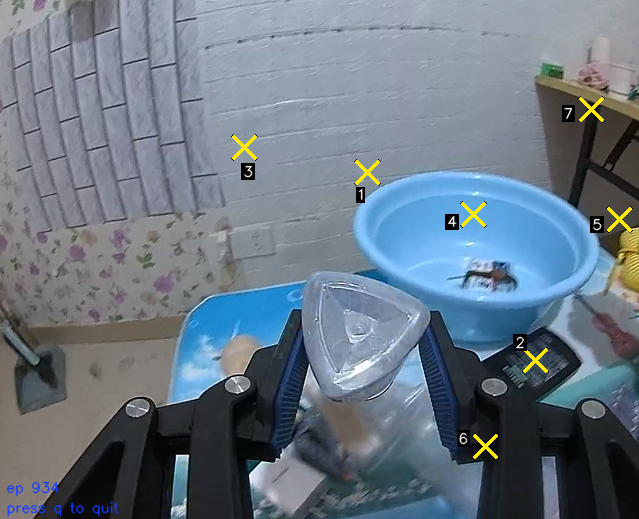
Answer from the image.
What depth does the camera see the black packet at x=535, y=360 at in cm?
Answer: 24.6
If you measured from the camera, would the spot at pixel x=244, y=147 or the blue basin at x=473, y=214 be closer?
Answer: blue basin at x=473, y=214
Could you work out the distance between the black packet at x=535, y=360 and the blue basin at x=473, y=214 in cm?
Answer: 22.4
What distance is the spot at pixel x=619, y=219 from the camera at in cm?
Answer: 109.9
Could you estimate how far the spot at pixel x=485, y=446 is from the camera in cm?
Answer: 6.3
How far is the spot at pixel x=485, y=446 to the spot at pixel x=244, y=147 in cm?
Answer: 80.8
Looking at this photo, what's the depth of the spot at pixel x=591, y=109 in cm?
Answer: 67.7
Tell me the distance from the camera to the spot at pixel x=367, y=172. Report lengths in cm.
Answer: 85.3
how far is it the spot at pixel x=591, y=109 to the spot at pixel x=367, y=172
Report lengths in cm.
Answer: 69.4
